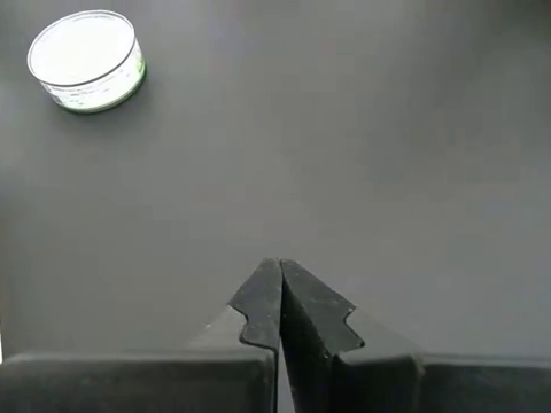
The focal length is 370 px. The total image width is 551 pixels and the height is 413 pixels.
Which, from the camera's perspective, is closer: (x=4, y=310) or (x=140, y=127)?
(x=4, y=310)

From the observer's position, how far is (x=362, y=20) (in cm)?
33.1

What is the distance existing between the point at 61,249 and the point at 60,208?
0.033 metres

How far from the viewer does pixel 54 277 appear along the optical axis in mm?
227

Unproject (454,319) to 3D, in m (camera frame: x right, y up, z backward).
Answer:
(0.098, -0.063, -0.214)

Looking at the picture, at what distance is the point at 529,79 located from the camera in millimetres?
295

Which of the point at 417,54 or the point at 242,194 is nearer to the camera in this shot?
the point at 242,194

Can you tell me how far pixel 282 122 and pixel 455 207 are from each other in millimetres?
130

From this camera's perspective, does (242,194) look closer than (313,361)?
No

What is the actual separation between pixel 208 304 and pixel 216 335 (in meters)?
0.163

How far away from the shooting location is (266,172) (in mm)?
260

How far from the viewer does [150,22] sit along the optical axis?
1.109 ft

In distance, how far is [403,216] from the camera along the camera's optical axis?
0.244 meters

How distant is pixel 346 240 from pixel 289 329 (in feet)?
0.506

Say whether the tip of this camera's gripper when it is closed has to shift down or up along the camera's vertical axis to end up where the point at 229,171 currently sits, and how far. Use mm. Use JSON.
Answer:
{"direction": "up", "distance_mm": 44}

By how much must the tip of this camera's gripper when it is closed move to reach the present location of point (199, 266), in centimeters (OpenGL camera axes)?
(-4.9, -1.9, -12.0)

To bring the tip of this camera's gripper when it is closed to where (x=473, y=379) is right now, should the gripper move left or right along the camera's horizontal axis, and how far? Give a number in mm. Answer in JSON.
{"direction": "right", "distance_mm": 17}

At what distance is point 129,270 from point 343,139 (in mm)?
172

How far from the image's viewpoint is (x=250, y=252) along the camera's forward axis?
23.3cm

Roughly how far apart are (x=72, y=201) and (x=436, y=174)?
0.251 meters

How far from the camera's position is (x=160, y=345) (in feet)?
0.680

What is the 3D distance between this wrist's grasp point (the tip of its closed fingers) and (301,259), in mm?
123

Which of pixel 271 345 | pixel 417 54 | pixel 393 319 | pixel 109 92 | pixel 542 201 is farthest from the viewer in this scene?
pixel 417 54

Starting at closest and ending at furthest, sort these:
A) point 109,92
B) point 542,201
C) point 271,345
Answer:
point 271,345
point 542,201
point 109,92

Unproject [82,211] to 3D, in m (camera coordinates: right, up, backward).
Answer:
(-0.135, -0.004, -0.248)

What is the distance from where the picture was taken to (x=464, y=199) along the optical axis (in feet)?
0.816

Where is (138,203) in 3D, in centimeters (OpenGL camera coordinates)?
(-9.5, 0.2, -25.0)
